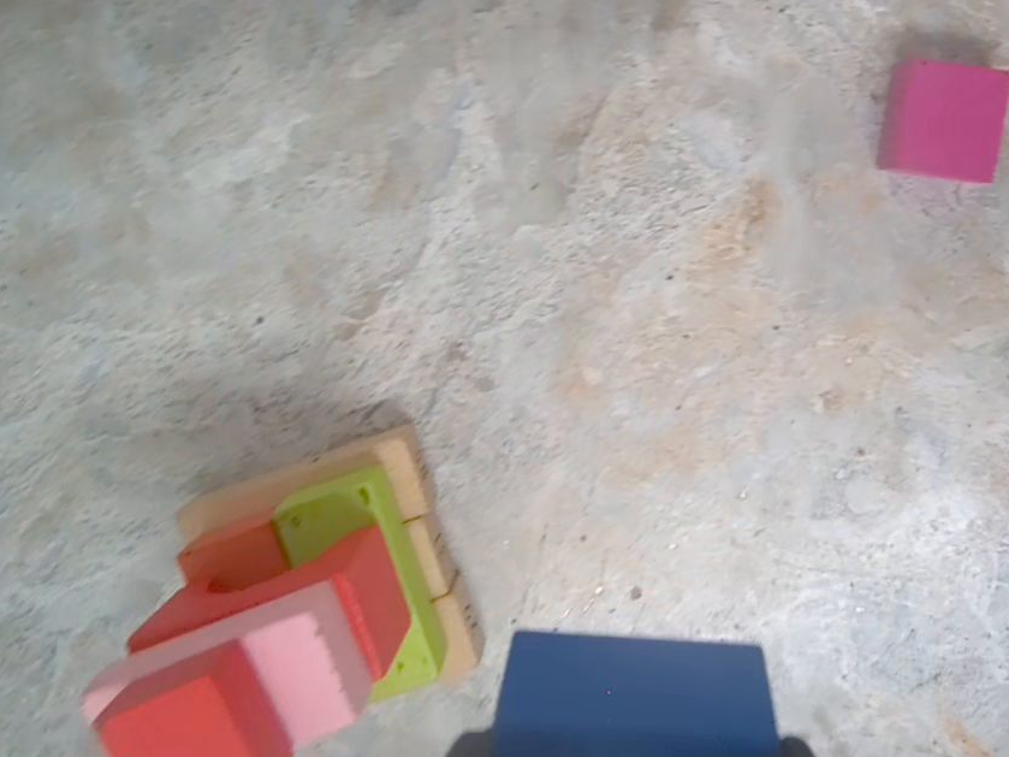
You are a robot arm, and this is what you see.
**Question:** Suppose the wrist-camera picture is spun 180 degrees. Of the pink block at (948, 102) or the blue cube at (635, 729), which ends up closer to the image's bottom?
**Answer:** The pink block

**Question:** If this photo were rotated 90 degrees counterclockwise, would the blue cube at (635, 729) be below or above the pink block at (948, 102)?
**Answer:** Below

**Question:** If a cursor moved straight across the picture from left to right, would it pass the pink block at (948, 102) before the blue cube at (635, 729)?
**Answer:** No

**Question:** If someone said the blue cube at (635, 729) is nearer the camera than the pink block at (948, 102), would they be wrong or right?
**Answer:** Right

